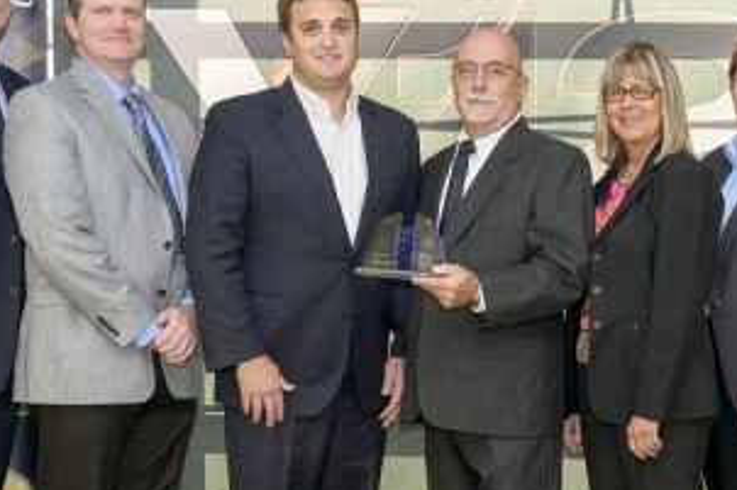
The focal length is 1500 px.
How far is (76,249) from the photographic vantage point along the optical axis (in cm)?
404

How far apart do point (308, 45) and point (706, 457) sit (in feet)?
5.28

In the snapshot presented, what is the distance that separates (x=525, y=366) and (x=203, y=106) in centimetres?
153

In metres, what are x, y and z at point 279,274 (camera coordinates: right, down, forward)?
(-0.24, 0.08, 4.14)

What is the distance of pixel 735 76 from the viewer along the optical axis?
420cm

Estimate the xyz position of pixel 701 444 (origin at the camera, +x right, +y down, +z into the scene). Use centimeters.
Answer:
(90, 54, 399)

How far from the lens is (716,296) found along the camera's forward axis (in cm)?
409

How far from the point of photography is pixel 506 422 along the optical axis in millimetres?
3939

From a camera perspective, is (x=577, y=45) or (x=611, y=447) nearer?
(x=611, y=447)

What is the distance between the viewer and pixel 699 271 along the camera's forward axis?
152 inches

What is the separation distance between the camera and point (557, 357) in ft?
13.3

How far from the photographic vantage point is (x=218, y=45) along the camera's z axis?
488 centimetres

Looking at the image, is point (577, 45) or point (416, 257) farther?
point (577, 45)

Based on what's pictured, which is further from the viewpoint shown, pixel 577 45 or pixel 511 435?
pixel 577 45

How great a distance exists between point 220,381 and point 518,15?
155 centimetres

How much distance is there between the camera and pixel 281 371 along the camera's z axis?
416 cm

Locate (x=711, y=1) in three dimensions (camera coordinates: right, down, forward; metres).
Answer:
(1.09, -0.78, 4.74)

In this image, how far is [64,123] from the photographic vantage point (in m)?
4.15

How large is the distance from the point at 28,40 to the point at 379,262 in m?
1.60

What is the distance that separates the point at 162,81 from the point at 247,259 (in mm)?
980

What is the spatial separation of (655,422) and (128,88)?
1.75 meters
